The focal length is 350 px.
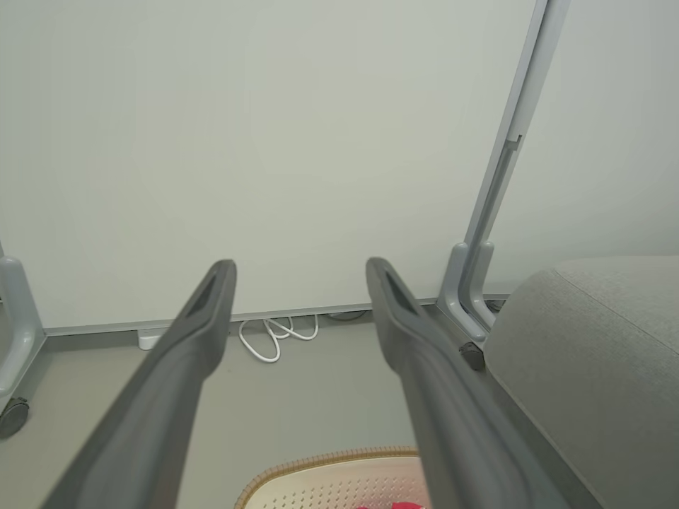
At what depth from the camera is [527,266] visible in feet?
3.245

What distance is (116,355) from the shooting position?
707 mm

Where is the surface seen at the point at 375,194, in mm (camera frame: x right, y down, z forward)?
(76, -128, 732)

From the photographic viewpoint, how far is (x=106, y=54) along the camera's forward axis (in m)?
0.472

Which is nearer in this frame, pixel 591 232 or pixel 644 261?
pixel 644 261

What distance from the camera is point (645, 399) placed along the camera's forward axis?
1.384 feet

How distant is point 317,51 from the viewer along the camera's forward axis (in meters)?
0.566

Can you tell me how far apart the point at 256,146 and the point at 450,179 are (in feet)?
1.395

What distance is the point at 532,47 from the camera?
26.90 inches

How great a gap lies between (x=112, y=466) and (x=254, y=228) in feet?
2.132

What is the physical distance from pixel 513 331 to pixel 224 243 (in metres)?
0.553

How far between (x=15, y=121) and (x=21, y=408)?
47.6 centimetres

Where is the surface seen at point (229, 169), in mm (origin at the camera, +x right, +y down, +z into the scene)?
(-199, -156, 611)

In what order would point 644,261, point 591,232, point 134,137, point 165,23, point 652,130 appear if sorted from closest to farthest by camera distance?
point 165,23 → point 134,137 → point 644,261 → point 652,130 → point 591,232

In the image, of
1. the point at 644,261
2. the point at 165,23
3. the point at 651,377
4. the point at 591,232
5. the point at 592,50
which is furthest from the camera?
the point at 591,232

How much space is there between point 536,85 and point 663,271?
1.379 feet

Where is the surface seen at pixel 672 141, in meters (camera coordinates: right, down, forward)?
(0.870, -0.295, 0.920)

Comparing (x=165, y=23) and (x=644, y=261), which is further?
(x=644, y=261)

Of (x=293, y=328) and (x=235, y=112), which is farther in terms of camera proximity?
(x=293, y=328)

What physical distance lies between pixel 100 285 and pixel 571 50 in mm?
1053

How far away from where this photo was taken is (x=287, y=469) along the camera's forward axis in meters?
0.411

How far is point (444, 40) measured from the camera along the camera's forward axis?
0.624 meters

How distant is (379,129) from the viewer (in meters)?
0.666
